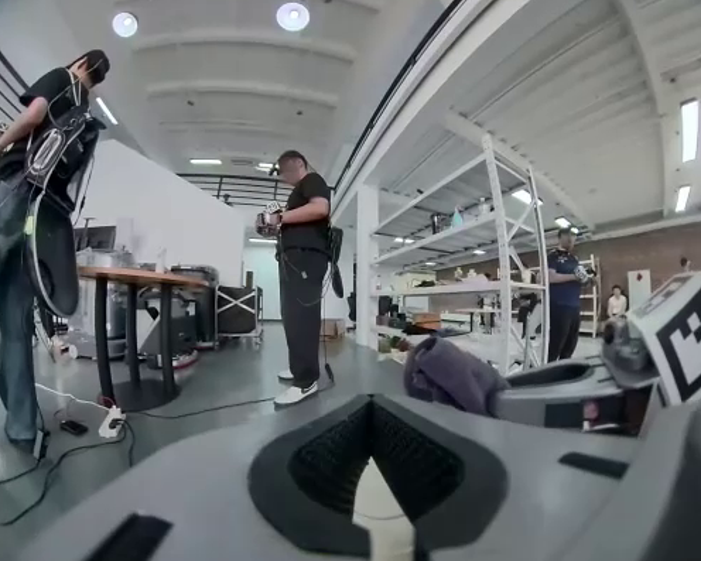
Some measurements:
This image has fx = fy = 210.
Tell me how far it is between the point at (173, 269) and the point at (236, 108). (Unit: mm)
About 5283 millimeters.
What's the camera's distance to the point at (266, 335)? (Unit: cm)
About 358.5 centimeters.
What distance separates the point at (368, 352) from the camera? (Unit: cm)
About 244.6 centimeters.
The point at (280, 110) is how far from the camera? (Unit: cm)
About 496.6 centimeters.
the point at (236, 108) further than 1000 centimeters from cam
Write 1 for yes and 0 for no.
0
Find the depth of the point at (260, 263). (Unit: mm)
About 5643 millimeters.
